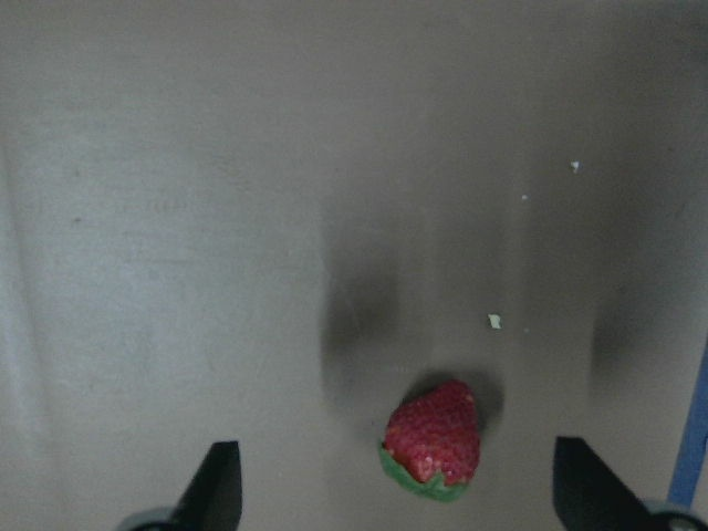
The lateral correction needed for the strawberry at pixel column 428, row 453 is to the right.
